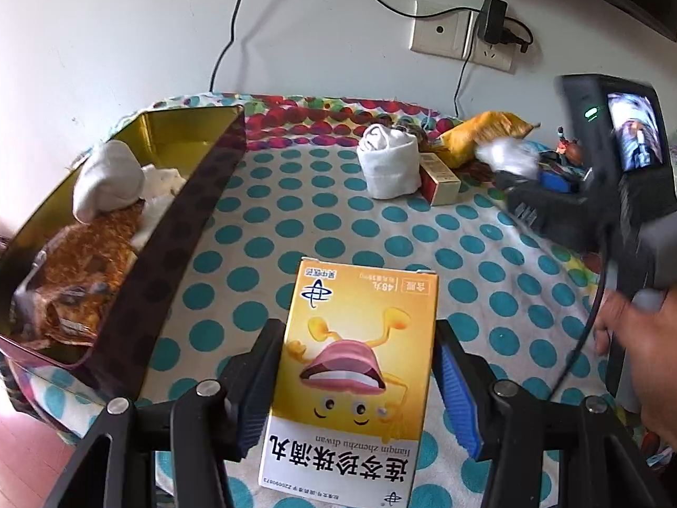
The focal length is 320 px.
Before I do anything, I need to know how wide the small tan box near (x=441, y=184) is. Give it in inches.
Approx. 1.6 inches.
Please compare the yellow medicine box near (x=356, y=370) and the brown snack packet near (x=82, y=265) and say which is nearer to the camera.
The yellow medicine box.
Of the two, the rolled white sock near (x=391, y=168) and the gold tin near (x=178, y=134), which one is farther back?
The gold tin.
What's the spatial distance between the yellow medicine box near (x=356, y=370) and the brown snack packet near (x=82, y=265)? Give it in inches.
Approx. 7.2 inches.
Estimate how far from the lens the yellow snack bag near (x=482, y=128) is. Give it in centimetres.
Approx. 28.7 centimetres.
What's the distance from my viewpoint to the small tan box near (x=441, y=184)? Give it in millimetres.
Approx. 303 millimetres.
